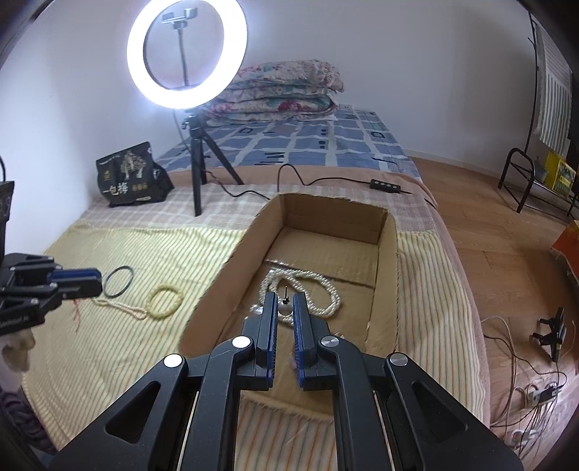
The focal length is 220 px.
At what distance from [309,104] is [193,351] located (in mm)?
1094

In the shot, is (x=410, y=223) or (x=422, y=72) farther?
(x=422, y=72)

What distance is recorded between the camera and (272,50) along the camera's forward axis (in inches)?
42.12

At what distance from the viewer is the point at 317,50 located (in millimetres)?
1030

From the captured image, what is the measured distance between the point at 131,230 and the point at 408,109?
1669mm

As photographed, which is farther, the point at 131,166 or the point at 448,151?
the point at 448,151

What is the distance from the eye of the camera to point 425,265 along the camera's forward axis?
274mm

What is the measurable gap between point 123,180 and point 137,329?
42.0 centimetres

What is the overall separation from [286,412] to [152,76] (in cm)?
56.2

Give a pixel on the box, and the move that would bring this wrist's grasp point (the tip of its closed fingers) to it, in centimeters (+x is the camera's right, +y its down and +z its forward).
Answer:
[231,264], offset (-6.0, -1.0, 11.2)

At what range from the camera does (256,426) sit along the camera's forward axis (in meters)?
0.157

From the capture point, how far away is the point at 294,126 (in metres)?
0.913

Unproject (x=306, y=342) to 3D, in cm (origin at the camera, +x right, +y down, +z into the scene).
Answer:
(0.8, 3.9, 7.9)

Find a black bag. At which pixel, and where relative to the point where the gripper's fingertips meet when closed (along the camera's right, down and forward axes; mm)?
[132, 175], offset (-388, -201, 322)

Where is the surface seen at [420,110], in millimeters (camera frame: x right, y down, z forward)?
(946, -908, 1144)

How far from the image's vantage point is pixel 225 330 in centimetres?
23.2

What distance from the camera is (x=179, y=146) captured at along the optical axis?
92.2cm

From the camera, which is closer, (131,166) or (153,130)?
(131,166)

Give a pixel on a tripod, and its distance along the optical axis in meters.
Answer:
(197, 174), 0.410 meters

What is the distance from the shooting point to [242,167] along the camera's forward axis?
0.564 meters
